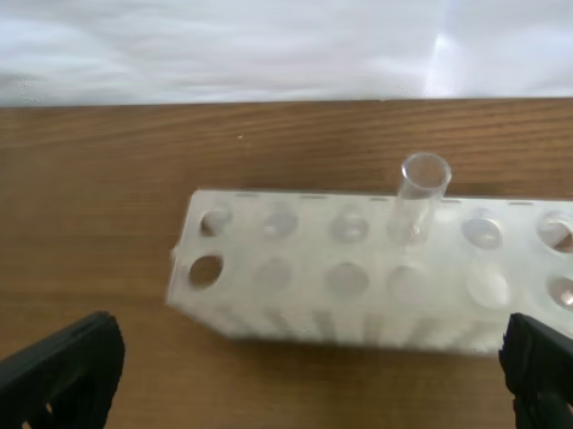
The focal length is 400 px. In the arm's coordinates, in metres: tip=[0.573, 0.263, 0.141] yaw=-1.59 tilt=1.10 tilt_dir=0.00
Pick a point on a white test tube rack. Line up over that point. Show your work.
White test tube rack: at (396, 278)
Where the gripper would land: (341, 389)
Gap right in the image ≈ 0.027 m
Gap up in the image ≈ 0.036 m
Image right, in the arm's axes = (cos(yaw), sin(yaw)) = (cos(-1.59), sin(-1.59)) = (-0.019, -1.000)
Image up, in the arm's axes = (-sin(yaw), cos(yaw)) = (1.000, -0.019)
Move = gap right * image right + gap up * image up = 0.027 * (-0.019, -1.000) + 0.036 * (1.000, -0.019) = (0.035, -0.028) m
Target = tip + move = (0.573, 0.263) + (0.035, -0.028) = (0.608, 0.235) m
Length of the move = sqrt(0.035^2 + (-0.028)^2) = 0.045 m
Lined up before moving (within 0.02 m)? 0.045 >= 0.02, so no
